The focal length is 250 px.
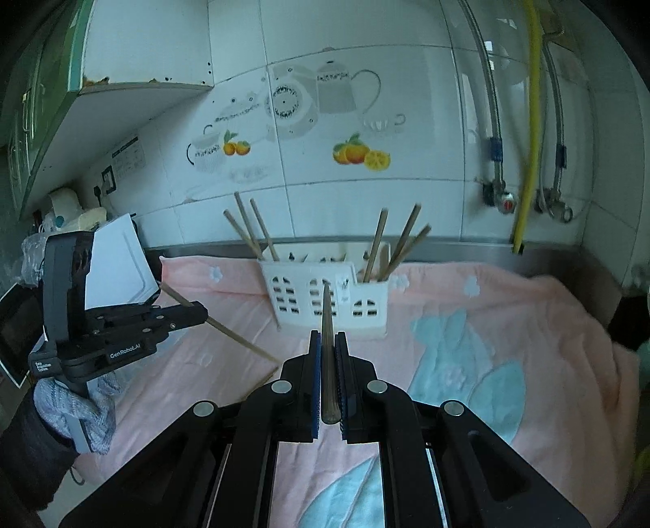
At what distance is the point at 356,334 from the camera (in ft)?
1.302

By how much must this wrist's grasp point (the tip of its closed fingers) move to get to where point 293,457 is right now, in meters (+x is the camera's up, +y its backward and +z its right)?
(-0.176, -0.107, -0.038)

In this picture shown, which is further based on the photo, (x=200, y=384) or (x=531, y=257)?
(x=531, y=257)

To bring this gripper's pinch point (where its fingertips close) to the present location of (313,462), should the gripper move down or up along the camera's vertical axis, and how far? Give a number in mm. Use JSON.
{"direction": "down", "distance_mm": 177}

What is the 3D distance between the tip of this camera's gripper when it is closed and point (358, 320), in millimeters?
261

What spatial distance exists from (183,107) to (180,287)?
1.505 feet

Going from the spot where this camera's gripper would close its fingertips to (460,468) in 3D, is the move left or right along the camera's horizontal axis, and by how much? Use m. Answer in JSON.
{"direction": "right", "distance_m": 0.031}

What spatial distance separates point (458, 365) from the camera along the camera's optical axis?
0.316 m

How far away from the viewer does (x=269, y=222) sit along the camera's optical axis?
0.507 m

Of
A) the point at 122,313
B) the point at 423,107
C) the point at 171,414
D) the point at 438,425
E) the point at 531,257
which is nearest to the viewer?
the point at 438,425

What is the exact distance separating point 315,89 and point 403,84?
0.494 feet

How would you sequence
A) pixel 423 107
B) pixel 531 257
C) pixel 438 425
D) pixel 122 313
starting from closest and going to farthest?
pixel 438 425
pixel 122 313
pixel 423 107
pixel 531 257

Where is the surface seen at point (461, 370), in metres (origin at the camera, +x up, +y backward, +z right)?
(-0.138, -0.308, 0.201)

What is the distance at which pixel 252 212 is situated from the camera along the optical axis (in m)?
0.505

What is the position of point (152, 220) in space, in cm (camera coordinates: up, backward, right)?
(16.2, -58.9, -49.7)

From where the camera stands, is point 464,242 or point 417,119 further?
point 464,242

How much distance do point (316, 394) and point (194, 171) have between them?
573mm

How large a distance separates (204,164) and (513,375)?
69.7 cm

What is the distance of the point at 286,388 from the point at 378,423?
0.031 m

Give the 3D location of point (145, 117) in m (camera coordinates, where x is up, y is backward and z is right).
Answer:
(0.371, -0.383, -0.419)

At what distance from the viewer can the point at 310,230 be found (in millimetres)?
496

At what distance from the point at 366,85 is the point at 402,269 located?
1.110ft

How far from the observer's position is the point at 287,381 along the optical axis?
7.8 centimetres

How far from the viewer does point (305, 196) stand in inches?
18.10

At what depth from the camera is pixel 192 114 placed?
0.405 meters

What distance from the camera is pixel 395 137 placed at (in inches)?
14.24

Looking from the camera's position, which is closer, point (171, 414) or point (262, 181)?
point (171, 414)
